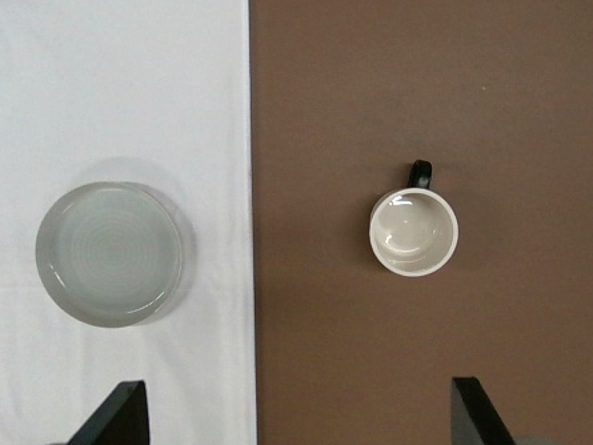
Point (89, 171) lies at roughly 664 millimetres from the camera.
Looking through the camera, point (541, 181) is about 608 millimetres away.
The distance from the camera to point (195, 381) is 684 millimetres.
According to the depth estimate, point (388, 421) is 666 millimetres from the camera.
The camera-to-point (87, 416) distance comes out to 706 millimetres.
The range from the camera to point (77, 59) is 648 millimetres.
